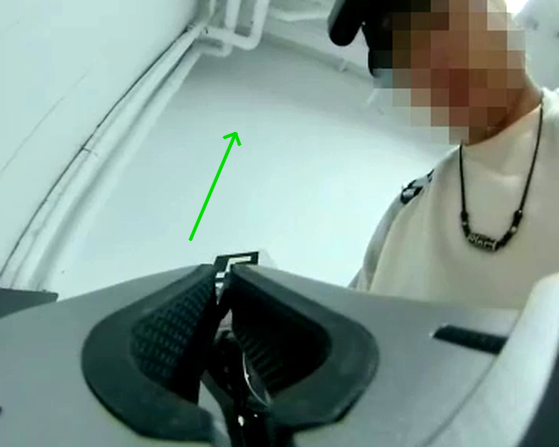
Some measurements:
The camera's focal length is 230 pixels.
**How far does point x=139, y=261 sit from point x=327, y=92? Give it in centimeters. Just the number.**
192.6

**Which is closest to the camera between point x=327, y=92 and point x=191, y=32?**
point x=191, y=32

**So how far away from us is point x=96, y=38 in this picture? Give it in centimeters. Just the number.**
46.3

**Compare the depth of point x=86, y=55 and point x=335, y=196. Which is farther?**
point x=335, y=196

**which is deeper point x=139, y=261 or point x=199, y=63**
point x=199, y=63

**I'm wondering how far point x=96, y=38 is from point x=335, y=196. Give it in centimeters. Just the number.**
154.8

